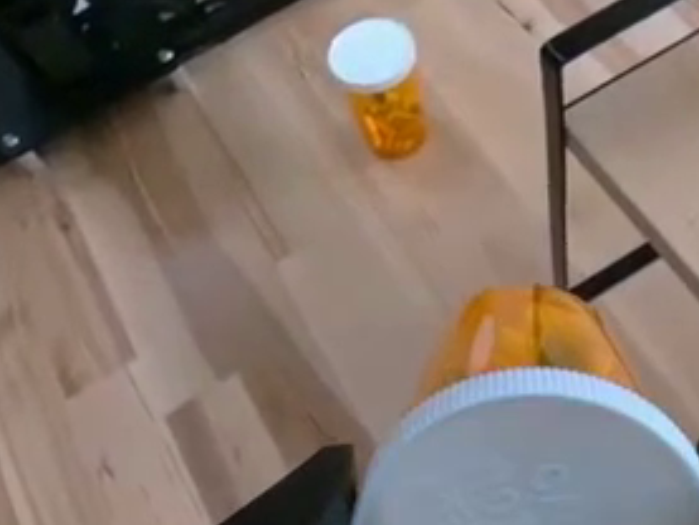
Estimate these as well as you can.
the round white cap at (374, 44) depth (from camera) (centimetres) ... 42.3
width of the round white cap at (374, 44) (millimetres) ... 44
